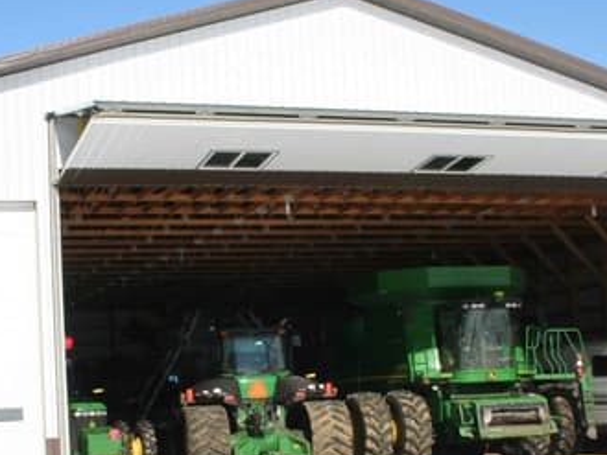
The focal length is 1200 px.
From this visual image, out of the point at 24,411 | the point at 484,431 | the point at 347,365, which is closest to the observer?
the point at 24,411

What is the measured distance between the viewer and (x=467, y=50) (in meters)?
19.5

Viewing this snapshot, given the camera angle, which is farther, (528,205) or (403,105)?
(528,205)

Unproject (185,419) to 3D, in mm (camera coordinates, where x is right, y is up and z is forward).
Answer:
(-1836, -2982, 18477)

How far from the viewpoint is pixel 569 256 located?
2636 cm

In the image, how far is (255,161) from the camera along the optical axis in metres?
17.7

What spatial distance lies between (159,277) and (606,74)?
1221 centimetres

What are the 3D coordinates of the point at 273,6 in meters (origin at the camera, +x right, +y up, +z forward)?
(-0.45, 3.33, 18.26)

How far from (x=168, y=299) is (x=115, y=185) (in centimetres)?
1418

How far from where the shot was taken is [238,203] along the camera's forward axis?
66.7 feet

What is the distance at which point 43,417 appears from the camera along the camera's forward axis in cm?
1652

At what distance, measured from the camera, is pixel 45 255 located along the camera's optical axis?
16699 mm

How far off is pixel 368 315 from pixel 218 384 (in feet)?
17.3

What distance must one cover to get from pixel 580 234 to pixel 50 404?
519 inches

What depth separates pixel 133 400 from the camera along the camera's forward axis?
23.7 m

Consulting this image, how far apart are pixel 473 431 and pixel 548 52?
6428 mm

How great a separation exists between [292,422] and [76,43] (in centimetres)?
699

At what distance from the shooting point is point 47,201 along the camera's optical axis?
1680cm

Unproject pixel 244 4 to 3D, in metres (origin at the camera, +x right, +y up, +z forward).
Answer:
(-0.88, 3.31, 18.00)

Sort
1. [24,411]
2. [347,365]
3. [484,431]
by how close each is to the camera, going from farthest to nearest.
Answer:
[347,365] → [484,431] → [24,411]

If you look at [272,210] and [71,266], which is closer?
[272,210]

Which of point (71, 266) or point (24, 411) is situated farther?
point (71, 266)

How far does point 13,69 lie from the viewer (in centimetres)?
1673
